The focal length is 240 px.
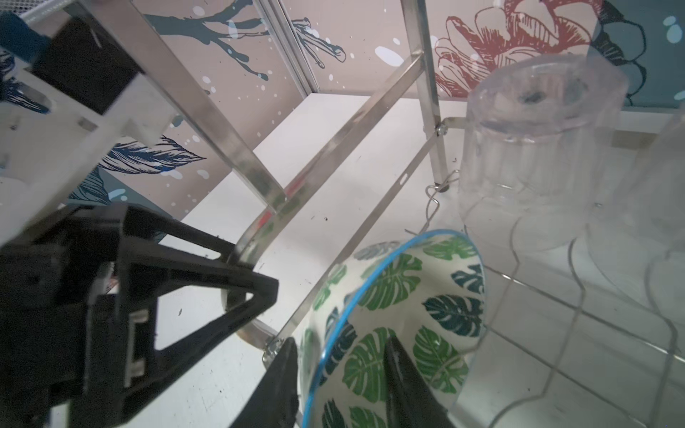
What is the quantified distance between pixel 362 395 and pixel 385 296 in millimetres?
55

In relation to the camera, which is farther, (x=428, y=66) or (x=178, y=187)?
(x=178, y=187)

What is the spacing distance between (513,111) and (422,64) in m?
0.084

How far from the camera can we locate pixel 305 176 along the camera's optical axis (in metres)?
0.153

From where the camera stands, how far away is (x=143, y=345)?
0.327 ft

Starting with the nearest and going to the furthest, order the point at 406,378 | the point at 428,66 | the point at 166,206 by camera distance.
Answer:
the point at 406,378 < the point at 428,66 < the point at 166,206

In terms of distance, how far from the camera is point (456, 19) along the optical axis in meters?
0.340

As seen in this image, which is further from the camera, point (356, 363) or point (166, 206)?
point (166, 206)

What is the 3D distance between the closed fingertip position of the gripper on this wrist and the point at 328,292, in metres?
0.021

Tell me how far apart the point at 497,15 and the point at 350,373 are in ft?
1.356

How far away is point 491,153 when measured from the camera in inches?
5.78

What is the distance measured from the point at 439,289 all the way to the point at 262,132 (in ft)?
1.961

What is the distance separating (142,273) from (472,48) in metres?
0.445

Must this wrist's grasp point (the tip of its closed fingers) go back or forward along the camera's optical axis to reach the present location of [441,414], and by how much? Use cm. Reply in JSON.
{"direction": "back", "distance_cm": 3.4}

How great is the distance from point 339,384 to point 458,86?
1.424ft

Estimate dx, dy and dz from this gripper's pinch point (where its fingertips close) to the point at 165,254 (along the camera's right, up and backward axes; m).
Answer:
(-0.073, 0.033, -0.007)

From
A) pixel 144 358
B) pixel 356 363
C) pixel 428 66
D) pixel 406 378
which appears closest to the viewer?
pixel 406 378

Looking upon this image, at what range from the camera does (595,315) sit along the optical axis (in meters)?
0.173

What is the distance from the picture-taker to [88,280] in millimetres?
113

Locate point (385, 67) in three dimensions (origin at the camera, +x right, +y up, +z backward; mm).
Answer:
(87, 262, -472)

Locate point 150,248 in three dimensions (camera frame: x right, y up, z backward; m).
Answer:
(-0.079, -0.015, -0.100)

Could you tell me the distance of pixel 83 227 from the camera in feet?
0.372

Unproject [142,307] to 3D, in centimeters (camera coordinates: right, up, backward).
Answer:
(-7.8, -3.6, -9.4)

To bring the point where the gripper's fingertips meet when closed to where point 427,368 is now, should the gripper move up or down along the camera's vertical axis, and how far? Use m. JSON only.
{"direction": "down", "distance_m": 0.044}

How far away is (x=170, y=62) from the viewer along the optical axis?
0.094 metres

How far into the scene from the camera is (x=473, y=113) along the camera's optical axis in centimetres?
14.7

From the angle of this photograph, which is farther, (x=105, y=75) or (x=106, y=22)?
(x=105, y=75)
